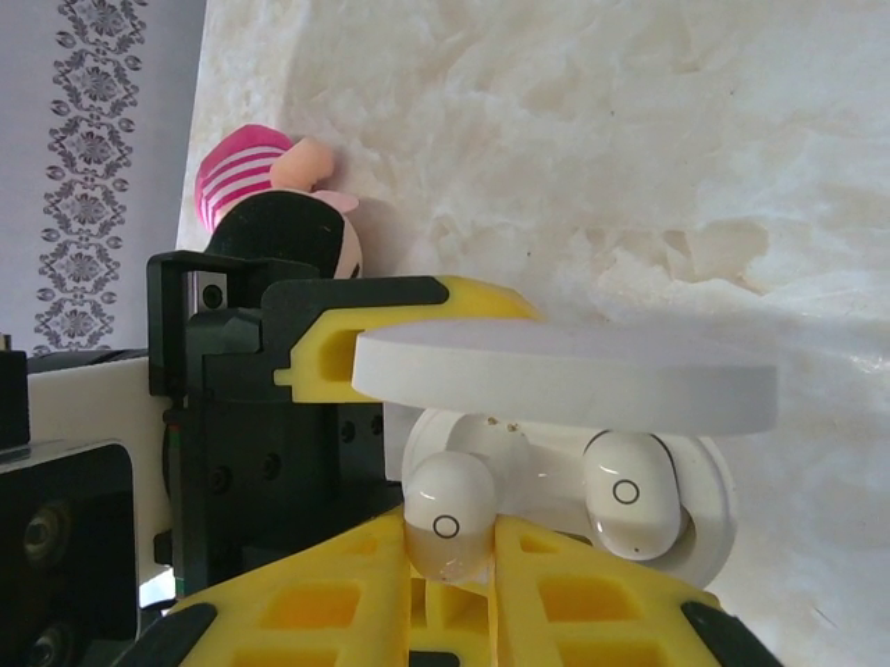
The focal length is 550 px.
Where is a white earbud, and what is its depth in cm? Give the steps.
Pixel: (634, 510)
Edges: (587, 504), (676, 486)
Size in pixels = √((676 − 587)² + (504 − 486)²) = 91 px
Actual size ≈ 1.4 cm
Depth = focal length × actual size / size in pixels = 550 × 1.4 / 91 = 8.5 cm
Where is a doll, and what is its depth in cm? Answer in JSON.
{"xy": [260, 204], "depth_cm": 31.3}
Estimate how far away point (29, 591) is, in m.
0.077
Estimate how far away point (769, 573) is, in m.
0.202
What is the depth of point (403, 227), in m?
0.335
